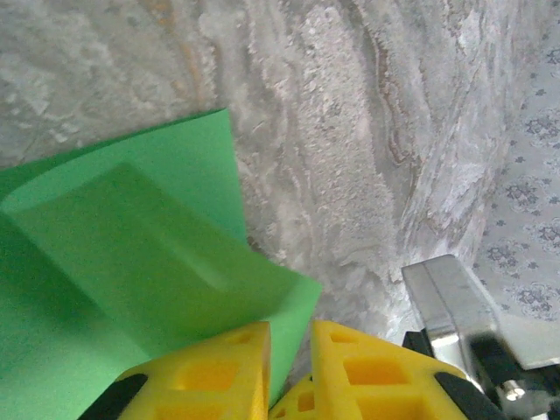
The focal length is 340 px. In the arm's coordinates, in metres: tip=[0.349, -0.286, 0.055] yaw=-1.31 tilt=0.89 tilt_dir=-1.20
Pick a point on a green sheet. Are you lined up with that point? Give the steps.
Green sheet: at (100, 225)
Going straight down, the gripper lands at: (277, 332)
Error right in the picture ≈ -0.031 m
Error up in the picture ≈ 0.037 m
Picture right, in the arm's axes = (cos(yaw), sin(yaw)) = (cos(-1.31), sin(-1.31)) = (0.258, -0.966)
Picture up, in the arm's axes = (-sin(yaw), cos(yaw)) = (0.966, 0.258)
Move = error right × picture right + error up × picture up = -0.031 × (0.258, -0.966) + 0.037 × (0.966, 0.258) = (0.028, 0.039) m
Target = tip + move = (0.349, -0.286) + (0.028, 0.039) = (0.377, -0.247) m
Length of the move = √(0.028² + 0.039²) = 0.048 m
Lined up (within 0.02 m)? 0.048 ≥ 0.02, so no
